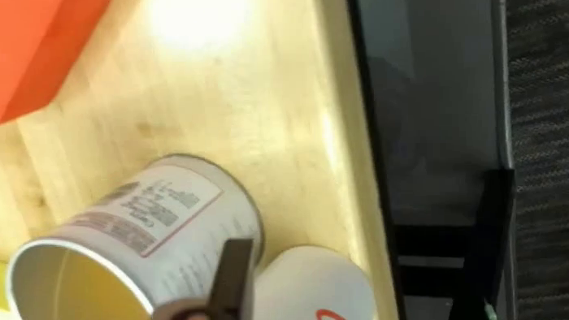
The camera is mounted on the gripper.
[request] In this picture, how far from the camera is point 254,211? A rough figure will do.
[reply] It's roughly 29 centimeters from the lens.
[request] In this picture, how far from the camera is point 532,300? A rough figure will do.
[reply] It's roughly 137 centimeters from the lens.
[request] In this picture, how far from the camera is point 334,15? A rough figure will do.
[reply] It's roughly 25 centimeters from the lens.
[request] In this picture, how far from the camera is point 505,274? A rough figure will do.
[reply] It's roughly 136 centimeters from the lens.
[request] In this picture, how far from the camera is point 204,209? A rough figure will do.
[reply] It's roughly 26 centimeters from the lens.
